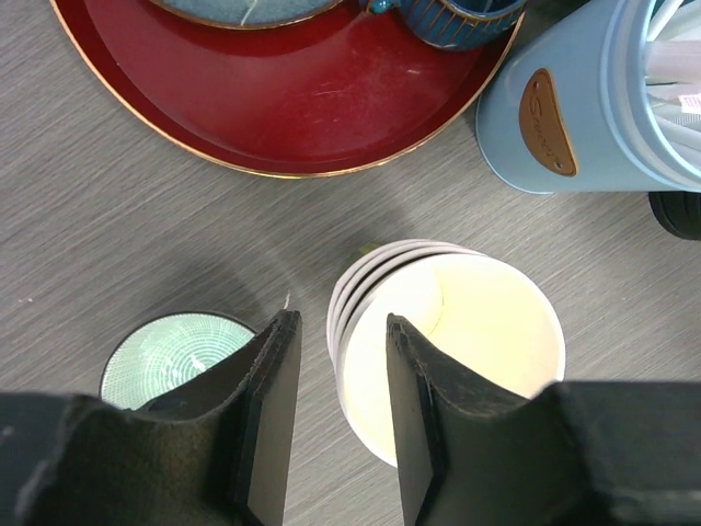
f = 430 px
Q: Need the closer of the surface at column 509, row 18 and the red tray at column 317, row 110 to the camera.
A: surface at column 509, row 18
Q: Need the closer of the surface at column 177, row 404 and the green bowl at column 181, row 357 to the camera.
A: surface at column 177, row 404
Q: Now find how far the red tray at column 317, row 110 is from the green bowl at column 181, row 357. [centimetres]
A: 19.3
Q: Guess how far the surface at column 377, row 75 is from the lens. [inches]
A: 11.4
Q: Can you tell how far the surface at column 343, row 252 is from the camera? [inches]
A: 12.3
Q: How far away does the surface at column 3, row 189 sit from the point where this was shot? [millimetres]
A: 282
